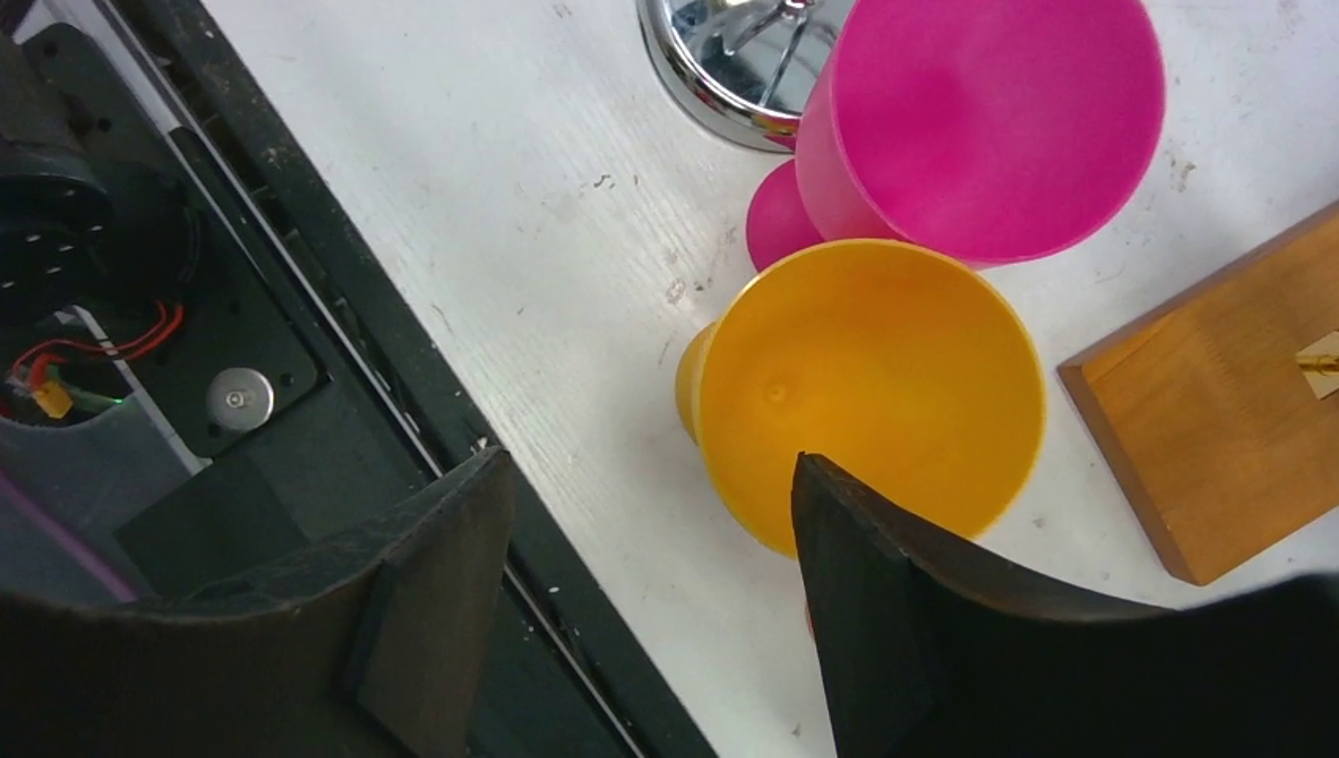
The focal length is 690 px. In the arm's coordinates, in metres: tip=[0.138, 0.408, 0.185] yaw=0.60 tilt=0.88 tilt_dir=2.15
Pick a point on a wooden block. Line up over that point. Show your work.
Wooden block: at (1211, 422)
Where the gripper would land: (647, 418)
Error right in the picture ~ 0.263 m
Error up in the picture ~ -0.002 m
Picture right, in the arm's axes = (cos(yaw), sin(yaw)) = (cos(0.60), sin(0.60)) = (0.825, 0.565)
Picture up, in the arm's axes = (-sin(yaw), cos(yaw)) = (-0.565, 0.825)
Move = error right * picture right + error up * picture up = 0.263 * (0.825, 0.565) + (-0.002) * (-0.565, 0.825) = (0.218, 0.147) m
Target = tip + move = (0.138, 0.408) + (0.218, 0.147) = (0.356, 0.555) m
Distance to move = sqrt(0.218**2 + 0.147**2) = 0.263 m
Lined up before the move (within 0.02 m)? 0.263 >= 0.02, so no
